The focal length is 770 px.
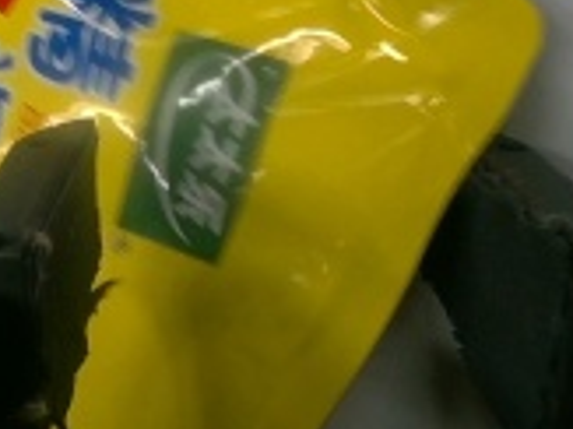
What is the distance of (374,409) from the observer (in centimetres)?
13.0

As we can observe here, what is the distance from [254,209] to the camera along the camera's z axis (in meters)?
0.10

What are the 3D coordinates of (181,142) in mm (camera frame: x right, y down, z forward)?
(-14, -10, 101)

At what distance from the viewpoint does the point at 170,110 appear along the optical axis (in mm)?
104

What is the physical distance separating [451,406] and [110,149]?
0.07m

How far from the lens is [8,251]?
0.07 m

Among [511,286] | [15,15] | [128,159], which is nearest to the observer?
[511,286]

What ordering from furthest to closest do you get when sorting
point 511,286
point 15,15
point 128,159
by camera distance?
point 15,15
point 128,159
point 511,286

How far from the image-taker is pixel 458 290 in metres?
0.10

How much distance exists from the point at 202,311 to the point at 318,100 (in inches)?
1.18

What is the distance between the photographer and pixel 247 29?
101 millimetres

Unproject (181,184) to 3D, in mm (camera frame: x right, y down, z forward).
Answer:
(-14, -4, 100)

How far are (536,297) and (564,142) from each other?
53 mm

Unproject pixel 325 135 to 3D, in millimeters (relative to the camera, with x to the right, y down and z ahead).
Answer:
(5, -10, 94)

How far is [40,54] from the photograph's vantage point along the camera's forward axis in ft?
0.40

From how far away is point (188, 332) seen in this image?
0.316 feet

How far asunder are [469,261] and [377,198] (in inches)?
0.50

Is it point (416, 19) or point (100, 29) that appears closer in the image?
point (416, 19)

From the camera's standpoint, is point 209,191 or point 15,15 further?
point 15,15

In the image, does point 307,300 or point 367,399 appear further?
point 367,399

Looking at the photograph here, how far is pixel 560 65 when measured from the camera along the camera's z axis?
12.9 centimetres
